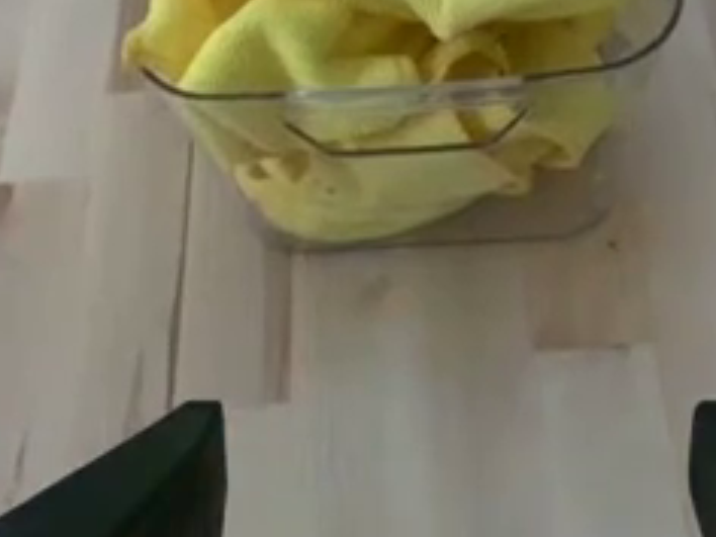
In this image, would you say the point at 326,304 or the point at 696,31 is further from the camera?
the point at 696,31

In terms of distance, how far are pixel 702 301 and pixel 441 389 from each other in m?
0.10

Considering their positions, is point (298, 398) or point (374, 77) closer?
point (374, 77)

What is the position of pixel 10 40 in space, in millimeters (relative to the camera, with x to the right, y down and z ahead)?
(-164, -108, 465)

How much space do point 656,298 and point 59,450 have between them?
8.77 inches

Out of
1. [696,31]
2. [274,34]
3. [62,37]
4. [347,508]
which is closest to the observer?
[274,34]

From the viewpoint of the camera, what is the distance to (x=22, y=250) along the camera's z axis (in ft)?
1.33

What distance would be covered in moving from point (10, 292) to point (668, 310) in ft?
0.83

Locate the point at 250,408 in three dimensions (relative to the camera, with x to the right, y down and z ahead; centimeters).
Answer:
(-3.9, 5.0, 35.4)

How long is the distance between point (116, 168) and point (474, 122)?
17.7 centimetres

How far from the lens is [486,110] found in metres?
0.31

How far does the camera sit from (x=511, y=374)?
1.139ft

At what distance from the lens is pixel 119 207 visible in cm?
40.8

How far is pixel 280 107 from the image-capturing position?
303 millimetres

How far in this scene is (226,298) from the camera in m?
0.38

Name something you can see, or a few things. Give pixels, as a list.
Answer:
- clear bin (411, 125)

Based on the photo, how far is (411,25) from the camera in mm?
311

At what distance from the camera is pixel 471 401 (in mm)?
344
